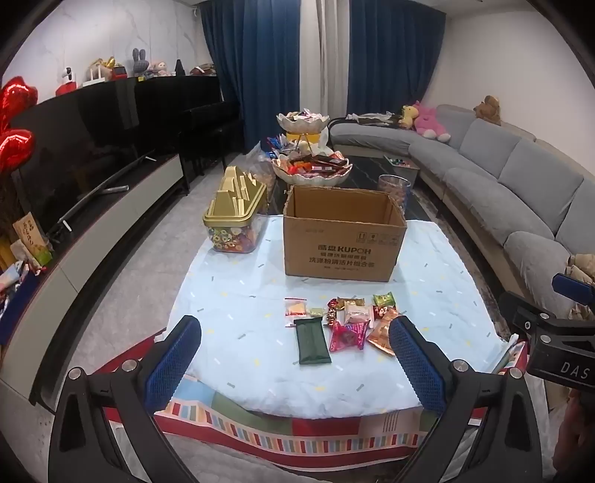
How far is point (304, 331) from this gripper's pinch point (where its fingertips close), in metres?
0.284

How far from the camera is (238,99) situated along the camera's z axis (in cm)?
229.8

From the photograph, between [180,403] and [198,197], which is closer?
[180,403]

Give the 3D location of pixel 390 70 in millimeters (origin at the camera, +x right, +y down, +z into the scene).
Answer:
(1165, -2215, 1938)

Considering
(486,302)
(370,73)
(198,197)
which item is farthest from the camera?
(370,73)

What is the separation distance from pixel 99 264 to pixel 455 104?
3744mm

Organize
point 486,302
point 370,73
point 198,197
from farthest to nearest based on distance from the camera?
point 370,73 > point 198,197 > point 486,302

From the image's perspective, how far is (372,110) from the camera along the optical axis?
2.330 m

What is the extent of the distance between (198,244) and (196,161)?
124.8cm

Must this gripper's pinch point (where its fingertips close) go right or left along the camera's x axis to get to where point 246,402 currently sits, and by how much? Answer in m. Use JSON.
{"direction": "left", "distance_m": 0.076}

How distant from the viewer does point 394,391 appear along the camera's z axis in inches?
11.69

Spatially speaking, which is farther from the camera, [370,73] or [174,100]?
[370,73]

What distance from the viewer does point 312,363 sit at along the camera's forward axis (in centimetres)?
34.8

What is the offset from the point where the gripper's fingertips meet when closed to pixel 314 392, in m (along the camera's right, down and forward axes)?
(0.031, 0.184, 0.180)

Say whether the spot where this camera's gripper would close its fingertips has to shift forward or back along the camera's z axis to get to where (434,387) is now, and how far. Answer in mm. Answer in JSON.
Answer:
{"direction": "back", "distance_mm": 70}

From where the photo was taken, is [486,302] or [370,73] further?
[370,73]

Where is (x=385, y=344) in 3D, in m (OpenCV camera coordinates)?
(0.159, 0.161, 0.354)

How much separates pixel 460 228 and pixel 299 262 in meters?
1.404

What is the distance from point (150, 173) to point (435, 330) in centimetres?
171.6

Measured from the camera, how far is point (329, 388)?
31.4cm

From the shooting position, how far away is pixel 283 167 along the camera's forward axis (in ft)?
2.473

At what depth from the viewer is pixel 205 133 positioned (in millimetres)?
1819

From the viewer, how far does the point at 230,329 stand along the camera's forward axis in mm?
402

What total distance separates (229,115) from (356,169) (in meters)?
1.936

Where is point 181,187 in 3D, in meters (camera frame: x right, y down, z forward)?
(-0.971, -0.557, 1.738)

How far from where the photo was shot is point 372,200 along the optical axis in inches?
20.14

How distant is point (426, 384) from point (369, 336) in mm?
337
